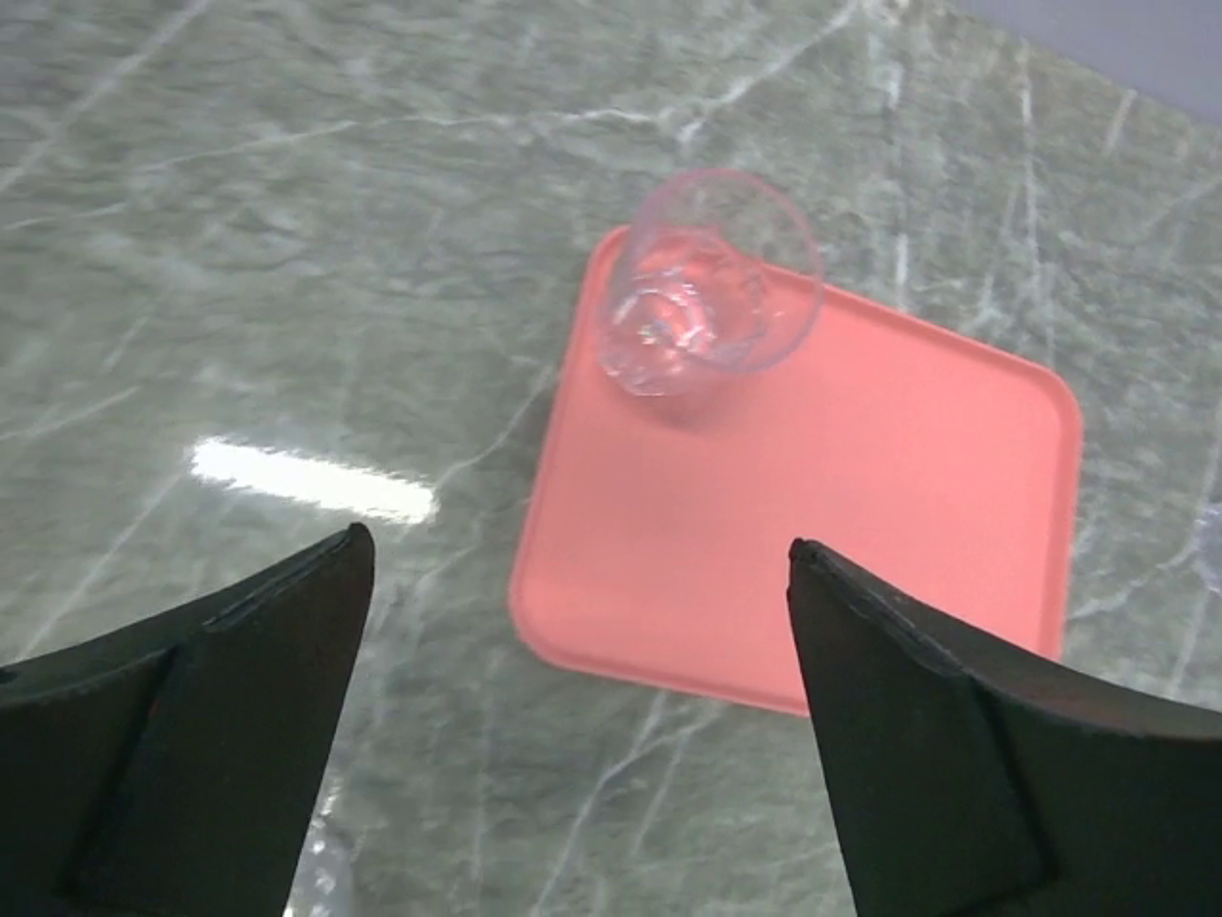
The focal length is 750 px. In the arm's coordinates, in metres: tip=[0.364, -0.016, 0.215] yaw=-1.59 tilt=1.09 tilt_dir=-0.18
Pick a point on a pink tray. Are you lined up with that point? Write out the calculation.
Pink tray: at (905, 444)
Spot straight below the gripper: (466, 580)
Error right in the image ≈ 0.236 m
Error up in the image ≈ 0.080 m
Image right, in the arm's axes = (cos(yaw), sin(yaw)) = (cos(-1.59), sin(-1.59)) = (-0.019, -1.000)
Image up, in the arm's axes = (-sin(yaw), cos(yaw)) = (1.000, -0.019)
Move = error right × image right + error up × image up = 0.236 × (-0.019, -1.000) + 0.080 × (1.000, -0.019) = (0.076, -0.238) m
New position = tip + move = (0.364, -0.016) + (0.076, -0.238) = (0.440, -0.254) m
Length of the move = √(0.076² + (-0.238)²) = 0.250 m
Lined up (within 0.02 m)? 0.250 ≥ 0.02, so no
